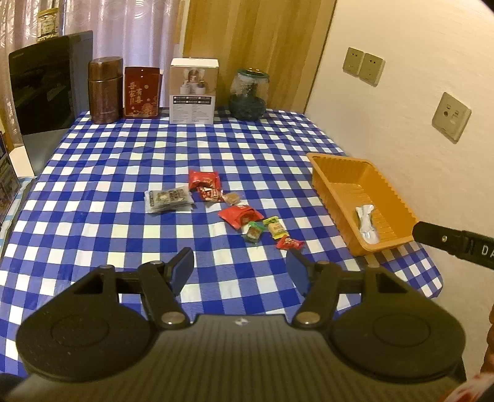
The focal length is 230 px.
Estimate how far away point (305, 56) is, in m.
0.73
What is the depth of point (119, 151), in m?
0.50
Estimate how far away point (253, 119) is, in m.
0.74
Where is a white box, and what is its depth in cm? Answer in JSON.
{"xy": [194, 91], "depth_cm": 59.6}
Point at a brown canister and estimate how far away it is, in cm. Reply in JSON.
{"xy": [104, 90], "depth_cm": 52.8}
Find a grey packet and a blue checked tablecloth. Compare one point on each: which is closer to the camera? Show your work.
Grey packet: at (168, 200), depth ≈ 39.0 cm
Blue checked tablecloth: at (123, 161), depth ≈ 47.8 cm
Compare the depths: 39.0 < 47.8
Closer to the camera: grey packet
